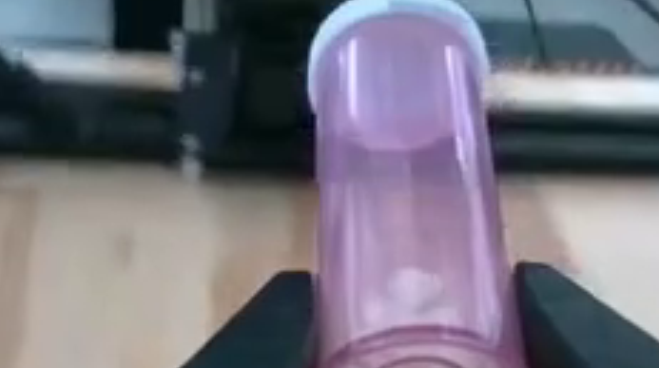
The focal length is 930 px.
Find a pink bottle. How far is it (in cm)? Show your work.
Position in the image: (403, 252)
Opposite edges: (317, 227), (500, 223)
Apparent size = sqrt((500 - 317)^2 + (227 - 223)^2) = 183 px
Physical size: about 2.1 cm
Distance from the camera = focal length * physical size / apparent size = 930 * 2.1 / 183 = 10.7 cm
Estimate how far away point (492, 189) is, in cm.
11.1
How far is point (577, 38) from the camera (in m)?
3.223
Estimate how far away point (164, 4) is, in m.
0.959
